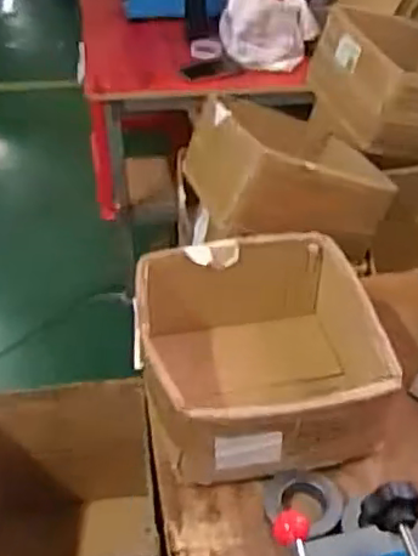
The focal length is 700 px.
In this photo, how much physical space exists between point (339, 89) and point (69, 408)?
0.900 meters

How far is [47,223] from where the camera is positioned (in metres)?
2.469

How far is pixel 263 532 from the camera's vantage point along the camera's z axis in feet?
2.982

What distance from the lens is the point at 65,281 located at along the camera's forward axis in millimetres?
2347

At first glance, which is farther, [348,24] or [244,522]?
[348,24]

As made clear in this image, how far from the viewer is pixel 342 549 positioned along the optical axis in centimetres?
69.9

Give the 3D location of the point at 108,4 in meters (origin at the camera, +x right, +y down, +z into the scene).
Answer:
(-0.283, -0.778, 2.152)

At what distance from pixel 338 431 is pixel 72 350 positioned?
3.855 ft

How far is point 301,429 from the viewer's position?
2.950 feet

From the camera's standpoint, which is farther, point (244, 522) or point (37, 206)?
point (37, 206)

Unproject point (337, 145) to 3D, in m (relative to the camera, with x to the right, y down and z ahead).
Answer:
(0.277, -0.281, 1.534)

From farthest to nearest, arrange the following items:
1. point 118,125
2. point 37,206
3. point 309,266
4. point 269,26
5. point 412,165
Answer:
point 37,206
point 118,125
point 269,26
point 412,165
point 309,266

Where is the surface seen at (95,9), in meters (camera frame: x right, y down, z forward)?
(-0.324, -0.771, 2.173)

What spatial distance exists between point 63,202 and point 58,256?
0.202 meters

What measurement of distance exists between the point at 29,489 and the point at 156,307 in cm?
39.1

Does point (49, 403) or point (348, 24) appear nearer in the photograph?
point (49, 403)

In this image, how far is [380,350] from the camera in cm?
94.5

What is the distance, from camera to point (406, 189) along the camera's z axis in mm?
1537

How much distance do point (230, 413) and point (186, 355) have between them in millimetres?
292

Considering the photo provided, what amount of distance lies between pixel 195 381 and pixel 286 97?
0.954m

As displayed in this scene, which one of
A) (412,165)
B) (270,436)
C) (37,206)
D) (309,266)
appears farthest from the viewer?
(37,206)

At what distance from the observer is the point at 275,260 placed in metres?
1.105

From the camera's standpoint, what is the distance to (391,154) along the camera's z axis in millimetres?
1536
